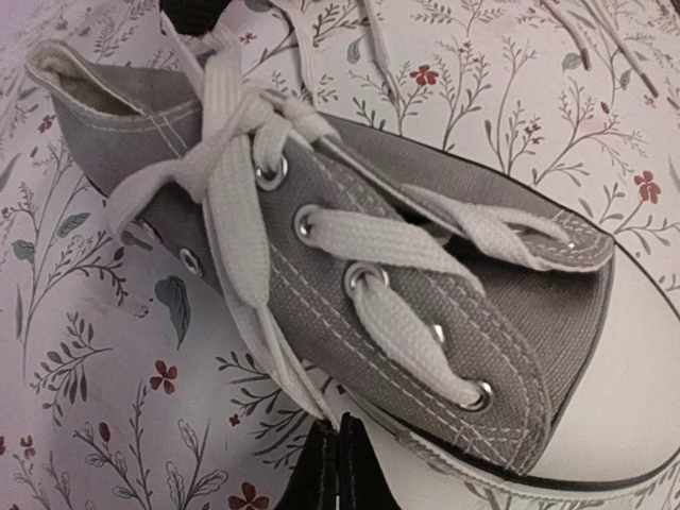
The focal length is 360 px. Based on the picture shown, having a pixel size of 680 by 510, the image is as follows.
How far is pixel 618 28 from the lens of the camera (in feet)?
0.558

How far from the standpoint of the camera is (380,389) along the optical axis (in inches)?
2.90

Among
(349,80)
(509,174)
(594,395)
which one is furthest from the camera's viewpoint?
(349,80)

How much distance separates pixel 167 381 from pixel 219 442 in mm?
29

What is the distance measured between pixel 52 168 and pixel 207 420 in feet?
0.549

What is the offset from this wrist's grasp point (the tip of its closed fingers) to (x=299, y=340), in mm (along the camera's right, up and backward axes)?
(-9, 31, 14)

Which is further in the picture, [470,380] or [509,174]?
[509,174]

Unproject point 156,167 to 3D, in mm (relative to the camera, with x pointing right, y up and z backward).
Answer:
(-43, 20, -78)

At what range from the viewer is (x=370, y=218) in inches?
2.73

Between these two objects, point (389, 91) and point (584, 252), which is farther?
point (389, 91)

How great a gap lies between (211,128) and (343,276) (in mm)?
43

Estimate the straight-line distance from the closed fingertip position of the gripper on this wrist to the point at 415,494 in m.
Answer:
0.038

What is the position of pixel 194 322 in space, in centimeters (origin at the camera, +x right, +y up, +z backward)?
(-5.2, -2.7, -12.5)

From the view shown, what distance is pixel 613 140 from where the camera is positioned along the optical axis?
0.451 ft

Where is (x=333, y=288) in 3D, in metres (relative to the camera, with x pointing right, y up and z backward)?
(-0.001, -0.008, -0.073)

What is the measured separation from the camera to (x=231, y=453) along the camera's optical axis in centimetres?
10.8

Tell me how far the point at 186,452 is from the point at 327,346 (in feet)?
0.262

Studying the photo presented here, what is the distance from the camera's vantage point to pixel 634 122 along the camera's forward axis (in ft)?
0.462

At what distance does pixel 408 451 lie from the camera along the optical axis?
0.341 ft

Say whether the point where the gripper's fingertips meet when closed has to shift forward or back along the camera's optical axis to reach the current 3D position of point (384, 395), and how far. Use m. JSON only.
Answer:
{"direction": "back", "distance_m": 0.019}

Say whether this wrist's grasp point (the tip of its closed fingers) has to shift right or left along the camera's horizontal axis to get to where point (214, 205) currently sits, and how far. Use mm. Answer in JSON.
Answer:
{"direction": "left", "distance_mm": 26}

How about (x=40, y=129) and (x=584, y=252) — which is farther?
(x=40, y=129)

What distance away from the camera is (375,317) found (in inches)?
2.70

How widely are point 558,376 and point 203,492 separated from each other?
11.8cm

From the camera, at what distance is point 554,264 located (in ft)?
0.228

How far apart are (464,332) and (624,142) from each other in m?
0.156

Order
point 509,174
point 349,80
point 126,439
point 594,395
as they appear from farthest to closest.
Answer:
point 349,80, point 509,174, point 126,439, point 594,395
